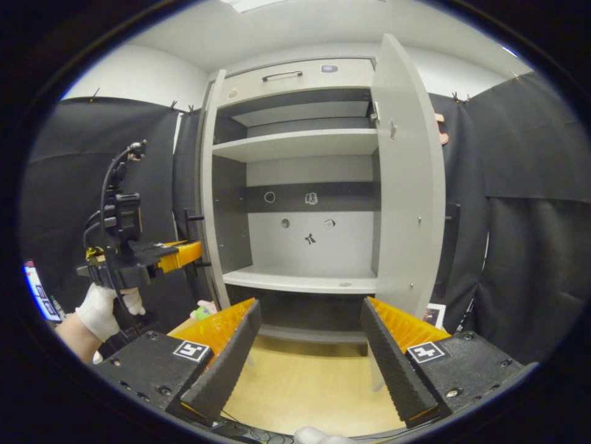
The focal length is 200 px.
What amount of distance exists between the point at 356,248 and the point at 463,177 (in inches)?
29.71

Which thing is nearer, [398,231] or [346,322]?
[398,231]

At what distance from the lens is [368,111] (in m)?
0.55

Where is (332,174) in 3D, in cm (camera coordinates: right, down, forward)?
(13.9, -21.0, 73.3)

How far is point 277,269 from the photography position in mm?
798

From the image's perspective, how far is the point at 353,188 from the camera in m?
0.73

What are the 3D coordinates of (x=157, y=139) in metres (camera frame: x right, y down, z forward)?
(-0.841, -0.560, 0.874)

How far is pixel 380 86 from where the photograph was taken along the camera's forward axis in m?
0.29

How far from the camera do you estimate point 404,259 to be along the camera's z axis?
259 mm

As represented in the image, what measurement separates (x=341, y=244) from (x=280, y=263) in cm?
28.6

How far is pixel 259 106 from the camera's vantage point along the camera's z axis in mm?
521

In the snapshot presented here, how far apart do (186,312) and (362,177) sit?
1.38 metres

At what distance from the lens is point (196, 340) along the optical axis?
0.266 ft

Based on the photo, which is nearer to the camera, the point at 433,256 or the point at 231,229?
the point at 433,256

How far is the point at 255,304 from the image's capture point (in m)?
0.14

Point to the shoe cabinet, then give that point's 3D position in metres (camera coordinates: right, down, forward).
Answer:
[296, 80], at (-0.007, -0.446, 0.417)

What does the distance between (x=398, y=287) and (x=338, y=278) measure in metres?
0.36

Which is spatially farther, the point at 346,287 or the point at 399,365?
the point at 346,287
